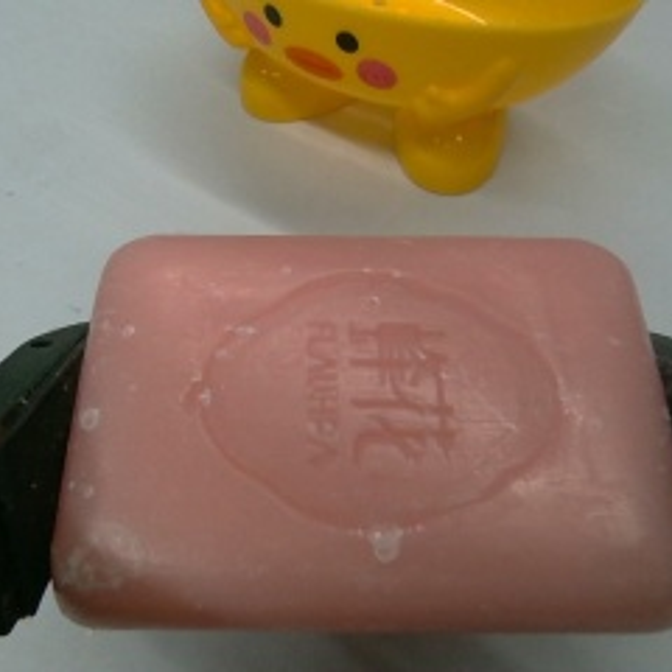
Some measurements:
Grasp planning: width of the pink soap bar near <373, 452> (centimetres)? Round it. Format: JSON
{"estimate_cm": 5}
